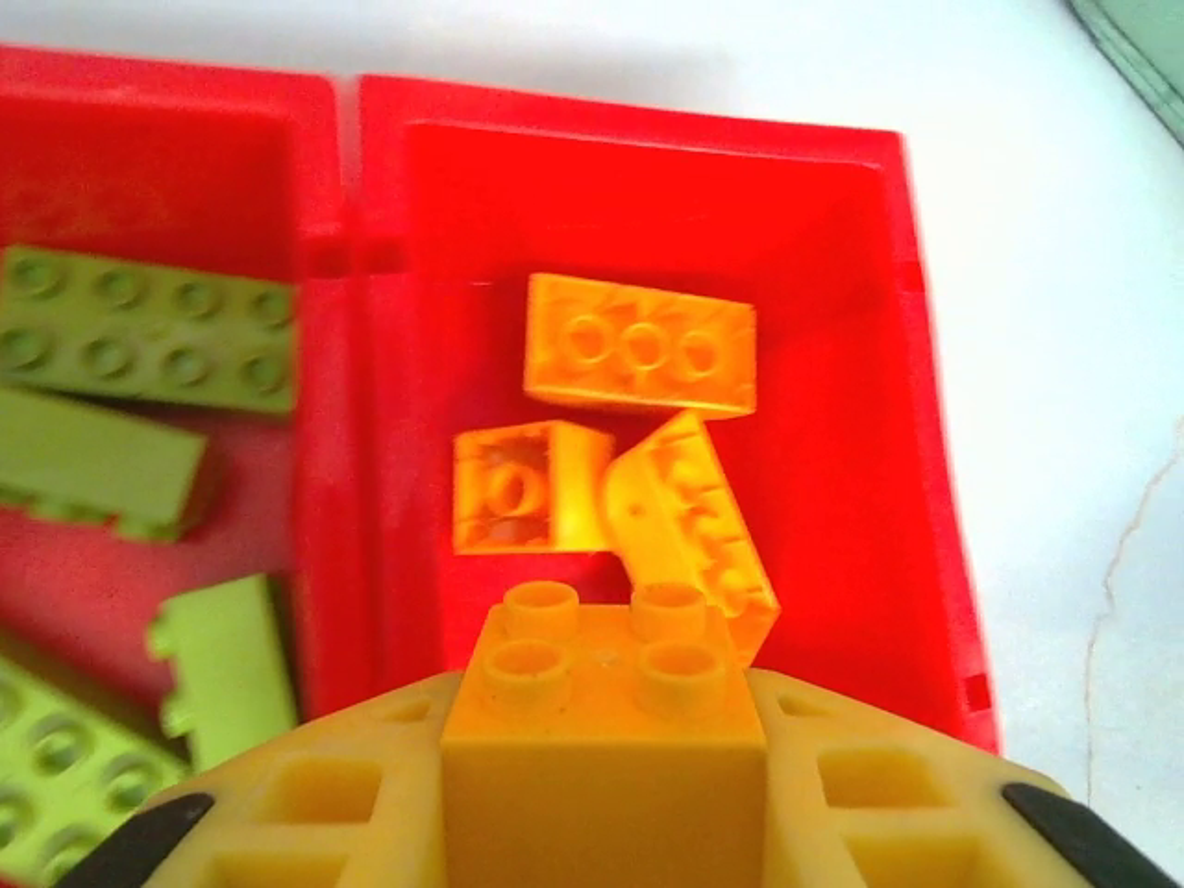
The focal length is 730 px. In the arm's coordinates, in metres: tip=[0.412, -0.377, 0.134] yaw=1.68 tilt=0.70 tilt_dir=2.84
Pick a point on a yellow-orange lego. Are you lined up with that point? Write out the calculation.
Yellow-orange lego: at (605, 713)
Going straight down, the gripper lands at: (605, 713)
Offset right in the picture ≈ -0.008 m
Offset up in the picture ≈ 0.004 m
Picture right, in the arm's axes = (cos(yaw), sin(yaw)) = (cos(1.68), sin(1.68)) = (-0.109, 0.994)
Picture up, in the arm's axes = (-sin(yaw), cos(yaw)) = (-0.994, -0.109)
Move = offset right × picture right + offset up × picture up = -0.008 × (-0.109, 0.994) + 0.004 × (-0.994, -0.109) = (-0.003, -0.008) m
Goal = tip + move = (0.412, -0.377) + (-0.003, -0.008) = (0.409, -0.385) m
Distance to move = √((-0.003)² + (-0.008)²) = 0.009 m
Lined up (within 0.02 m)? 0.009 < 0.02, so yes
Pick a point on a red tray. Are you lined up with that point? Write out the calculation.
Red tray: at (352, 389)
Going straight down, the gripper lands at: (605, 713)
Offset right in the picture ≈ -0.034 m
Offset up in the picture ≈ 0.048 m
Picture right, in the arm's axes = (cos(yaw), sin(yaw)) = (cos(1.68), sin(1.68)) = (-0.109, 0.994)
Picture up, in the arm's axes = (-sin(yaw), cos(yaw)) = (-0.994, -0.109)
Move = offset right × picture right + offset up × picture up = -0.034 × (-0.109, 0.994) + 0.048 × (-0.994, -0.109) = (-0.044, -0.039) m
Goal = tip + move = (0.412, -0.377) + (-0.044, -0.039) = (0.368, -0.416) m
Distance to move = √((-0.044)² + (-0.039)²) = 0.059 m
Lined up (within 0.02 m)? 0.059 ≥ 0.02, so no
